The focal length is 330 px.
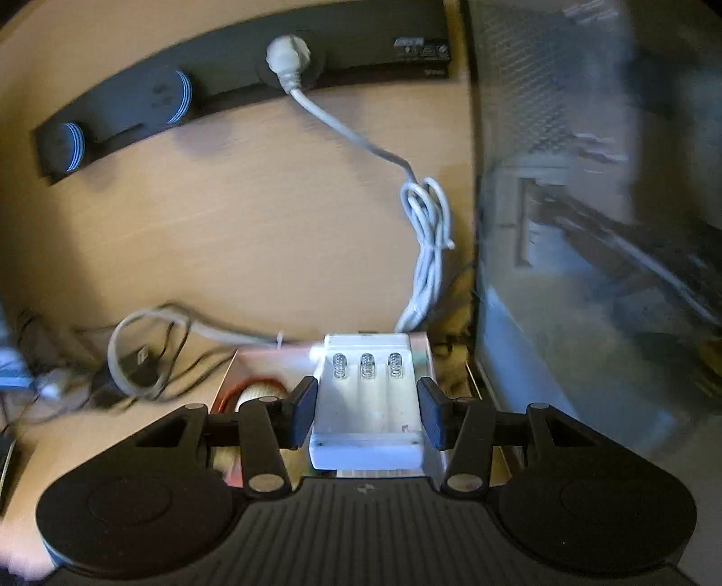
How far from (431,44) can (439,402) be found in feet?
0.987

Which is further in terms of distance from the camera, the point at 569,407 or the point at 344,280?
the point at 344,280

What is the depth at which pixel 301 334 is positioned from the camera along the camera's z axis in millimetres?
415

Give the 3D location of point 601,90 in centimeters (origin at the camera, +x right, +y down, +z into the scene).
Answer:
(10.1, -9.1, 9.7)

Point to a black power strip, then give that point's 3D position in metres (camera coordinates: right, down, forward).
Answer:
[217,86], at (-0.136, -0.200, 0.243)

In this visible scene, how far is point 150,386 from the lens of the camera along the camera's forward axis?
37.0cm

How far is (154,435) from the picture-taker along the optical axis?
6.7 centimetres

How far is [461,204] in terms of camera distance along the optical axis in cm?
33.4

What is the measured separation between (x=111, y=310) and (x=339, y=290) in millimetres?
328

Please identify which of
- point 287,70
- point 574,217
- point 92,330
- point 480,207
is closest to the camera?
point 574,217

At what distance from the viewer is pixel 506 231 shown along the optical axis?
9.27 inches

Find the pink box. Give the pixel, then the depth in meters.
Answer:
(253,361), 0.337 meters

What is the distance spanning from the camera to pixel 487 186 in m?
0.241

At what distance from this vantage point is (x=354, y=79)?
0.264 m

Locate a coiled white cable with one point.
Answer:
(427, 253)

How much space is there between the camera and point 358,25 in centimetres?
22.5

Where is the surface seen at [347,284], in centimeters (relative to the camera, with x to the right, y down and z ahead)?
(-2.1, -2.2, 38.3)

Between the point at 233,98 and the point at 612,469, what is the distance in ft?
1.175

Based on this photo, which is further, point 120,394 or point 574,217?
point 120,394

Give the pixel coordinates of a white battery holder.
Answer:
[368,401]

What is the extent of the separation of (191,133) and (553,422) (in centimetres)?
37.0
